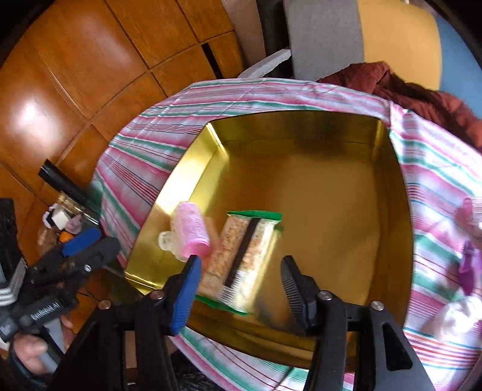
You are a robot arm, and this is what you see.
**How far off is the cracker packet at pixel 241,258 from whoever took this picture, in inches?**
6.6 in.

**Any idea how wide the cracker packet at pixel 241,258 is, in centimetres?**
4.6 cm.

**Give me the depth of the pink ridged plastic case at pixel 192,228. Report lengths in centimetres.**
19.4 cm.

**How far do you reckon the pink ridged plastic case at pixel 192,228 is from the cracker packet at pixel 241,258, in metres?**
0.063 m.

